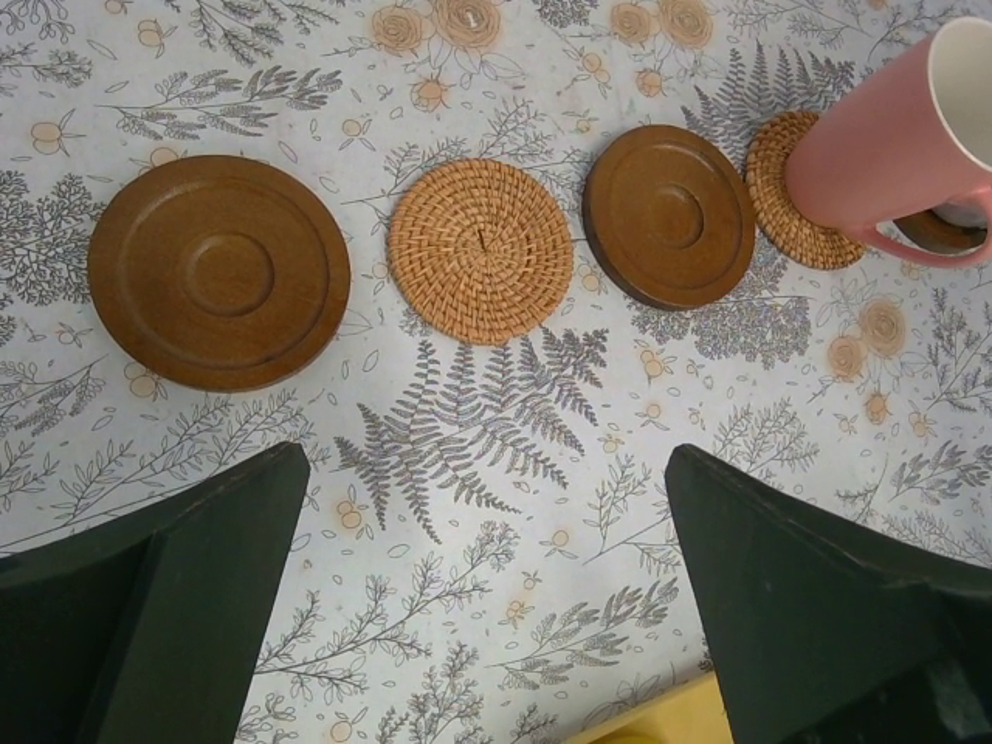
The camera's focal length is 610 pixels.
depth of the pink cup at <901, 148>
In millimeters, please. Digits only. 297
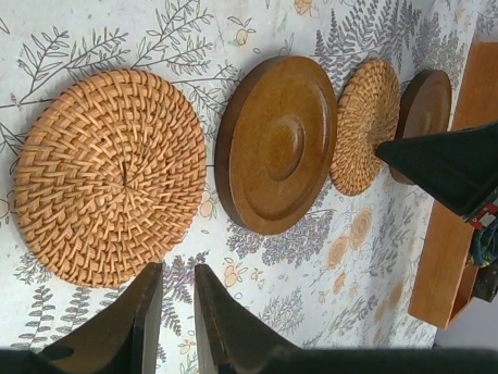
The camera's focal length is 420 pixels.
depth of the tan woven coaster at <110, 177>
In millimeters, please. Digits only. 184
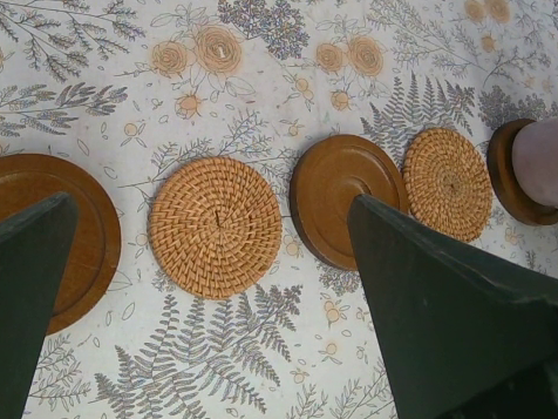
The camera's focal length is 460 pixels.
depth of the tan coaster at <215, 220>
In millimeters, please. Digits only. 322
